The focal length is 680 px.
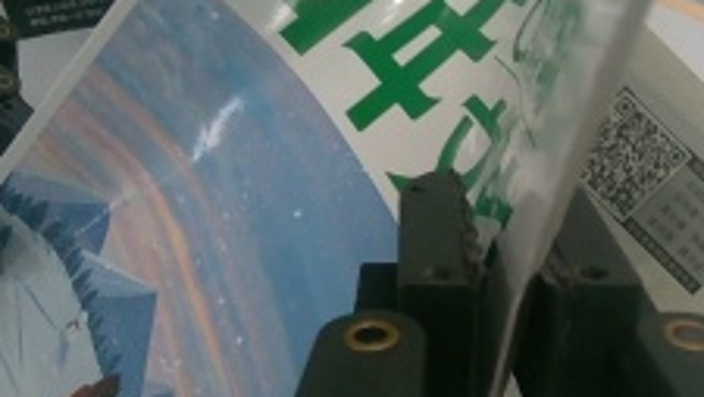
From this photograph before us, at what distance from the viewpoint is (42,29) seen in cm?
43.5

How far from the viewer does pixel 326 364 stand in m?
0.068

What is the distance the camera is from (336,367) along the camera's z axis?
68mm

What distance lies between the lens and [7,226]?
0.230 metres

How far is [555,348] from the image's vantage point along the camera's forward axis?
0.244 ft

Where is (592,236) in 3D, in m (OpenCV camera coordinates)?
(0.031, 0.005, 0.084)

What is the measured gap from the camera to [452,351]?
78 millimetres

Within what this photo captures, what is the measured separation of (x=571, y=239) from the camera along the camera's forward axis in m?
0.083

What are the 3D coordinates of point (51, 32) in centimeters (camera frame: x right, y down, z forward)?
(-18.3, -10.2, 43.8)

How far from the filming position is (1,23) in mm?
255

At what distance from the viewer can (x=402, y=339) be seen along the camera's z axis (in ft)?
0.234
